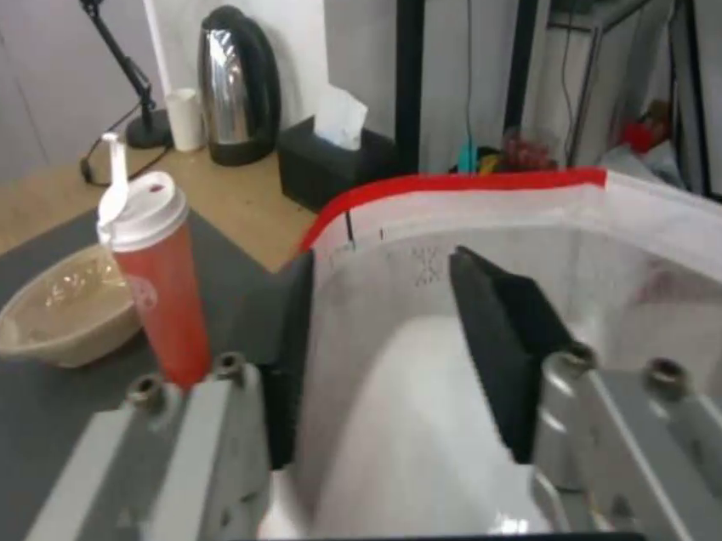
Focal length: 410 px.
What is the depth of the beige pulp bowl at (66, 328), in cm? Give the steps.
Actual size ~ 12.6 cm
Endpoints: (39, 275), (85, 363)
Size in the image = sqrt((85 - 39)**2 + (363 - 275)**2) = 99 px
Distance from the camera = focal length * actual size / size in the image = 410 * 12.6 / 99 = 52.2 cm
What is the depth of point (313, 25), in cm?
78.4
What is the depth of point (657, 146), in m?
2.024
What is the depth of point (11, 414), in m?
0.495
